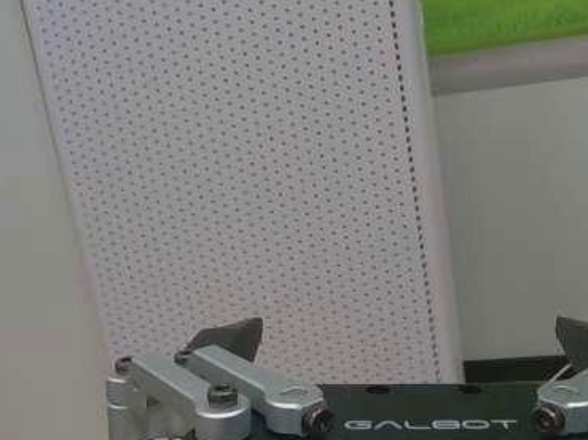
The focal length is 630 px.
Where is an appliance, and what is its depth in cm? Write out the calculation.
Pixel: (231, 112)
Opposite edges: (59, 159), (430, 107)
Span in the image = sqrt((430 - 59)^2 + (159 - 107)^2) = 375 px
Physical span: about 53.9 cm
Distance from the camera = focal length * physical span / span in the image = 630 * 53.9 / 375 = 90.6 cm
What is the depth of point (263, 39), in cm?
83.0
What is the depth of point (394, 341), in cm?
90.3
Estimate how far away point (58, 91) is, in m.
0.882
